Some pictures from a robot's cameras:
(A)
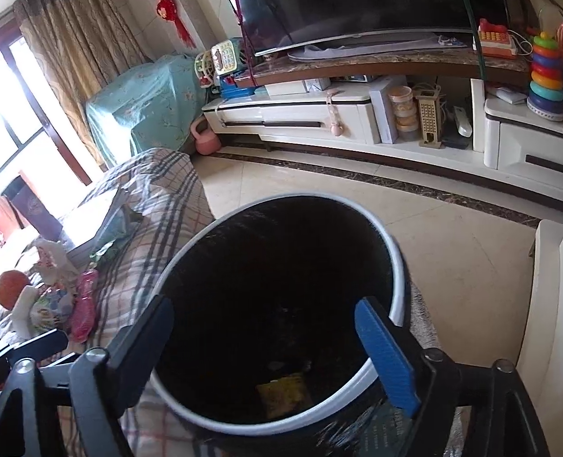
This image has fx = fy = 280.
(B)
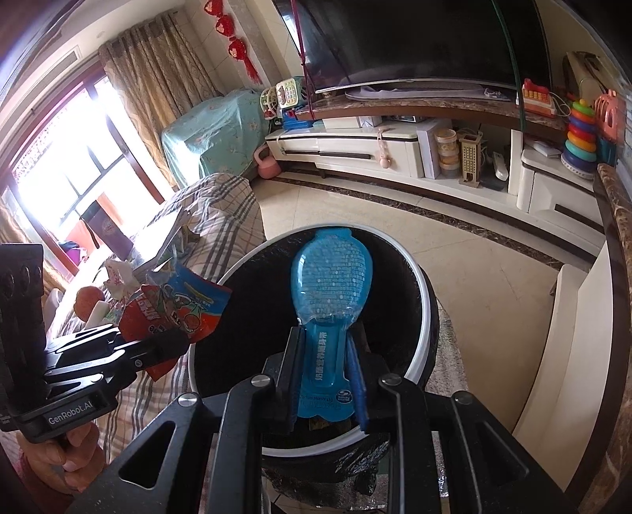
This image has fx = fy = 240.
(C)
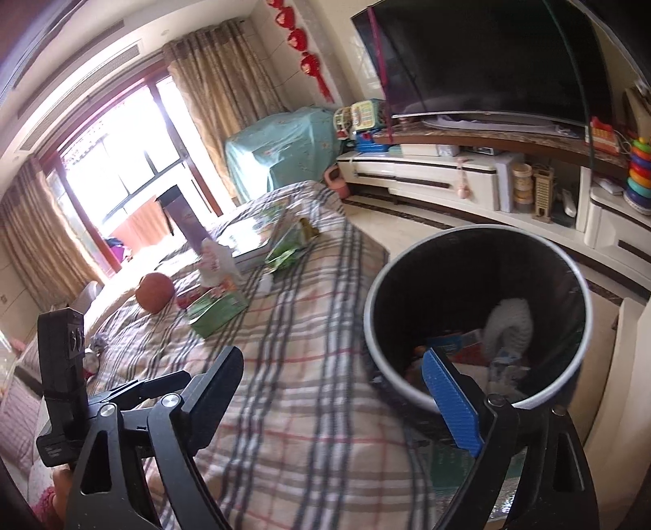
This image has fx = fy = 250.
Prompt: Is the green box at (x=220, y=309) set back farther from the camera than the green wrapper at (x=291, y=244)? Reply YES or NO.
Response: NO

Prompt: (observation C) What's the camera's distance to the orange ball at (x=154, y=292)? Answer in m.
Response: 0.44 m

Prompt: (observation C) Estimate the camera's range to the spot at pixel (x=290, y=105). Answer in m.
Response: 2.24 m

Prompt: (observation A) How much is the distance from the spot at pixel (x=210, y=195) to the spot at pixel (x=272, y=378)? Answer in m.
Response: 1.25 m

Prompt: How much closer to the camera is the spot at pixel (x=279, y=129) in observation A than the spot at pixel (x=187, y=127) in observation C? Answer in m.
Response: 0.60 m

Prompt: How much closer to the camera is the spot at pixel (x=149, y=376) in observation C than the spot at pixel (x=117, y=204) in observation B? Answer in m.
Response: 2.26 m

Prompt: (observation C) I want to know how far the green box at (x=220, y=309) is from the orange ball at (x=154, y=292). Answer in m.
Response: 0.25 m

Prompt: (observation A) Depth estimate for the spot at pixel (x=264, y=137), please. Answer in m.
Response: 1.42 m

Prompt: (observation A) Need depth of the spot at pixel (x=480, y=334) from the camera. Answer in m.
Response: 0.50 m

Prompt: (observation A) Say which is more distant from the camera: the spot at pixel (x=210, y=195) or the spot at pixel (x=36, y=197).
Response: the spot at pixel (x=210, y=195)

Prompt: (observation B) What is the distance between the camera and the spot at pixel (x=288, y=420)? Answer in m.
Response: 0.06 m

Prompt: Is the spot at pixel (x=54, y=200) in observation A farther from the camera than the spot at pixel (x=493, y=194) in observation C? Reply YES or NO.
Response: YES

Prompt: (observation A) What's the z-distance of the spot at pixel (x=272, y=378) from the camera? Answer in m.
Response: 0.25 m

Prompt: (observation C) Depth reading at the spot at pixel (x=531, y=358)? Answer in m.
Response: 0.20 m

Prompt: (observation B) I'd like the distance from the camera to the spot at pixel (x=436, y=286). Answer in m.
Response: 0.71 m

